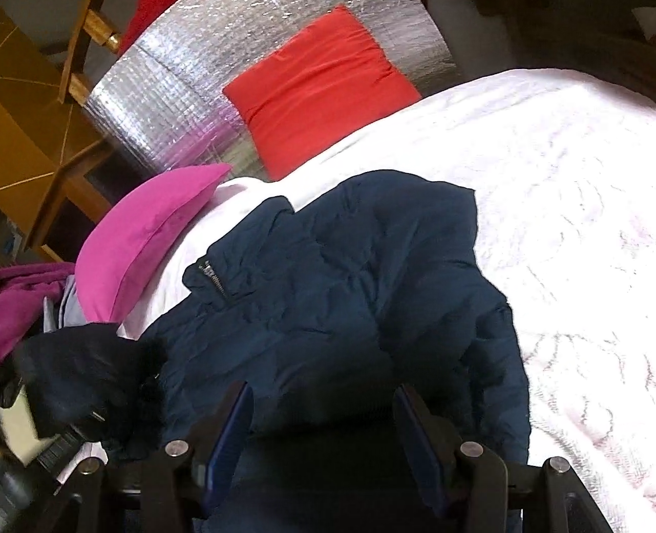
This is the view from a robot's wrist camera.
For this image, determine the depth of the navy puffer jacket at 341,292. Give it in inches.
around 9.5 in
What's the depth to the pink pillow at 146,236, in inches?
around 18.7 in
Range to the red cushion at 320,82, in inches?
around 25.2 in
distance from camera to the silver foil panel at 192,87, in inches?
around 29.8 in
